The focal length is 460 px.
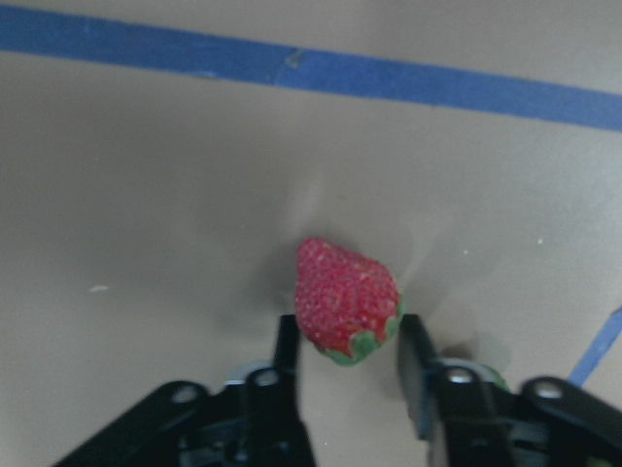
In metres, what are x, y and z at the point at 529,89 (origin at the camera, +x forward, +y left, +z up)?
(0.120, -0.056, 0.038)

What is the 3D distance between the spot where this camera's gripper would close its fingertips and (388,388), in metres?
0.04

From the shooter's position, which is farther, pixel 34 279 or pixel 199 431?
pixel 34 279

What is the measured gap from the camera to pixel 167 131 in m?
0.12

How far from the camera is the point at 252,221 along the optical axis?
0.13m

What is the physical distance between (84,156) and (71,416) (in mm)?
110

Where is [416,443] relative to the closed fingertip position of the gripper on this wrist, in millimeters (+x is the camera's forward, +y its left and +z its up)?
(48, -33, -57)

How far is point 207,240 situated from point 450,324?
3.63 inches

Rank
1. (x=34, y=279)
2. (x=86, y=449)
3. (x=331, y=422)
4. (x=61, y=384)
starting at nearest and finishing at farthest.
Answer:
(x=86, y=449)
(x=34, y=279)
(x=61, y=384)
(x=331, y=422)

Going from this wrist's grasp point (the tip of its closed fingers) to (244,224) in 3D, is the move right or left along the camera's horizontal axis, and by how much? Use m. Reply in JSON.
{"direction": "left", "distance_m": 0.033}

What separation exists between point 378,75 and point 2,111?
0.09 metres

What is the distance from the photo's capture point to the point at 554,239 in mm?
149

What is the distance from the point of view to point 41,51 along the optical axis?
0.334 ft

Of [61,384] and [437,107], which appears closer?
[437,107]

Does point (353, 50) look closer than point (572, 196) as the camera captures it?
Yes

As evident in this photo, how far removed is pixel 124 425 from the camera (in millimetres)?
94

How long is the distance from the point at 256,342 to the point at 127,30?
104 mm

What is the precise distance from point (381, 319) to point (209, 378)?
0.256ft

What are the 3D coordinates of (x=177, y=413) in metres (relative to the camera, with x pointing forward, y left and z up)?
(0.098, 0.031, -0.039)

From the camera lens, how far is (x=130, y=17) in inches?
3.95

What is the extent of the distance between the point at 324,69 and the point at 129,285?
8.7 centimetres

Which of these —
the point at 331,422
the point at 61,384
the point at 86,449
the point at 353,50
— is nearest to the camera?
the point at 86,449

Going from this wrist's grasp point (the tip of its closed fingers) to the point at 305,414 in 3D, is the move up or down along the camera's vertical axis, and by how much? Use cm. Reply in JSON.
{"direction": "down", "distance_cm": 3.6}

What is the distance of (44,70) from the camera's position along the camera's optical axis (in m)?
0.10

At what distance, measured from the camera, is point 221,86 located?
0.363 ft

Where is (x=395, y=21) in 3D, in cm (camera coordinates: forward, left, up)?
(10.7, -1.8, 4.9)

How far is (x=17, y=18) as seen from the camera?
98 millimetres
